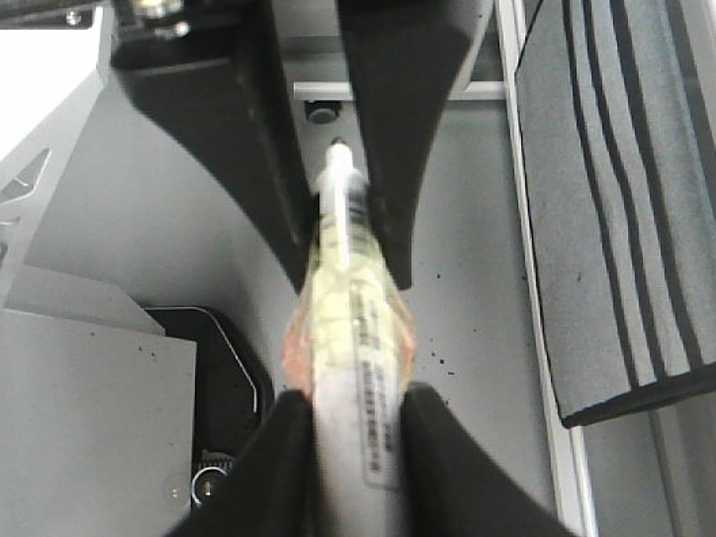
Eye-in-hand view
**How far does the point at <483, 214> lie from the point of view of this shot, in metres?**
approx. 1.150 metres

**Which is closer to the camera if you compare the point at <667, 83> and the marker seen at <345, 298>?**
the marker seen at <345, 298>

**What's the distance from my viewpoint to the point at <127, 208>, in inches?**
approx. 45.2 inches

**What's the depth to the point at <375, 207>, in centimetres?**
approx. 13.3 centimetres

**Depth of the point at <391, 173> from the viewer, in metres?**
approx. 0.125 metres

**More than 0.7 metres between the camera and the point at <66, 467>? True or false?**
false

